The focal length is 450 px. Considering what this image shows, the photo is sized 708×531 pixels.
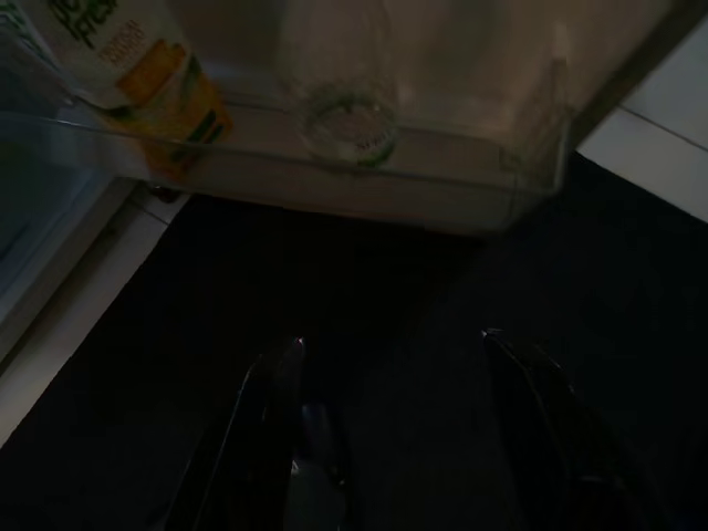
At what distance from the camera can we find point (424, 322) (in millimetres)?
616

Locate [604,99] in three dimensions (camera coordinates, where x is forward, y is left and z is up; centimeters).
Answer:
(28.4, -16.6, 10.8)

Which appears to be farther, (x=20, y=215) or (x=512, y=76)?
(x=20, y=215)

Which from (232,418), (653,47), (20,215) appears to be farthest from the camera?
(20,215)

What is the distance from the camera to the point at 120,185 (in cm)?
63.5

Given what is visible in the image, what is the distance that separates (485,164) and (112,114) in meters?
0.279

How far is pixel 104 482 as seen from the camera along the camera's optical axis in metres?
0.585

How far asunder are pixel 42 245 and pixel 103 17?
46.8 centimetres

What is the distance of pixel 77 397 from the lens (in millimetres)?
616

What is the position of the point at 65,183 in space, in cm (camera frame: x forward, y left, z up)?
(58.1, 37.2, 10.8)

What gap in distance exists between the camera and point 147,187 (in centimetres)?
68.1

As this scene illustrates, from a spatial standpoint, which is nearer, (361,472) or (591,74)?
(591,74)

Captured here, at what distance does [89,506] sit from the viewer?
57.9 centimetres

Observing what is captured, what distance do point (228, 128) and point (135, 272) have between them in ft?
1.267

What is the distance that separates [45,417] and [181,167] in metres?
0.494

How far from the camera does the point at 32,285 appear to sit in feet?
1.915

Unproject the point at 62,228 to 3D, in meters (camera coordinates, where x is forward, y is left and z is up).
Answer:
(0.590, 0.382, 0.049)

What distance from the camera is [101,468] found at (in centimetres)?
59.1

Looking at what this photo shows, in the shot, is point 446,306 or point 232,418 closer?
point 232,418

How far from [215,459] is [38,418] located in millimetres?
704

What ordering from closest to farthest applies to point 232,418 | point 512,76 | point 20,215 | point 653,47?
point 232,418 < point 653,47 < point 512,76 < point 20,215

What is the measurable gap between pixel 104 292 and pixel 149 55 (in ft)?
1.620

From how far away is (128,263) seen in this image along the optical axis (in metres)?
0.659
